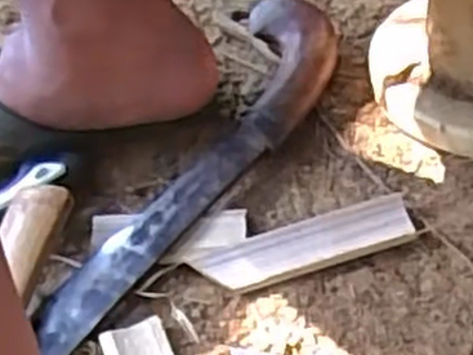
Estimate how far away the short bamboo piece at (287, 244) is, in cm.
55.4
